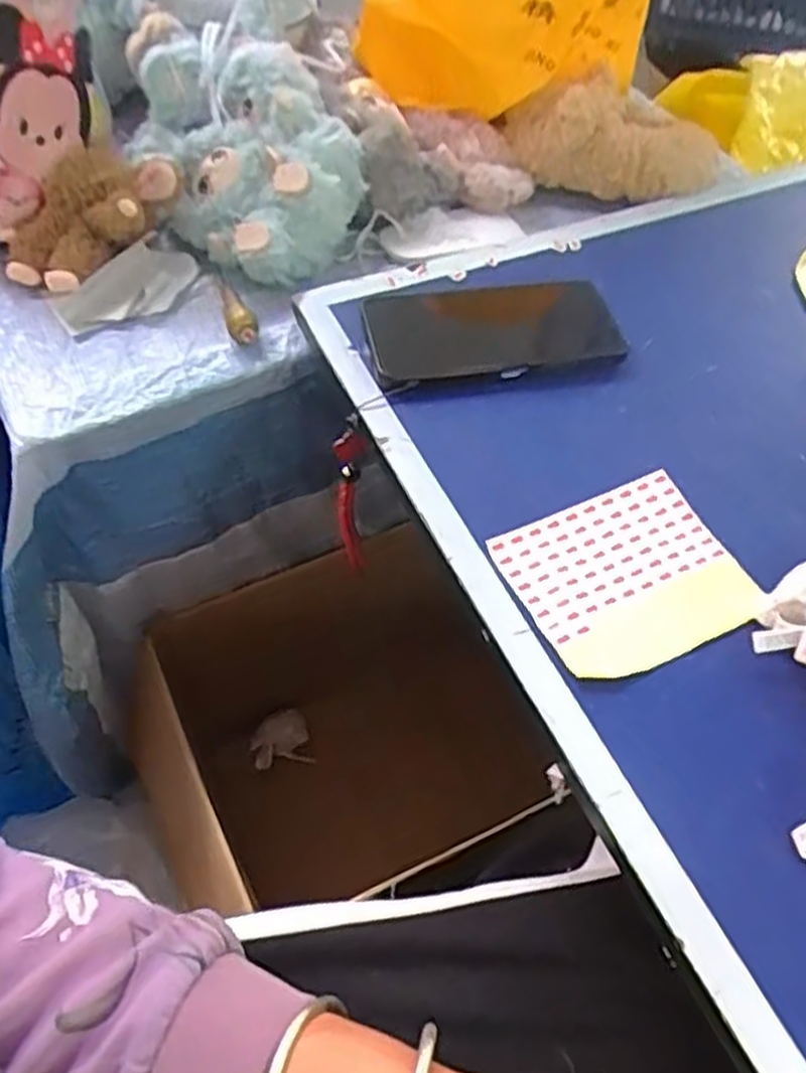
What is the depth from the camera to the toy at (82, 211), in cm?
58.6
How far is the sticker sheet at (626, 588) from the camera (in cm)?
42.8
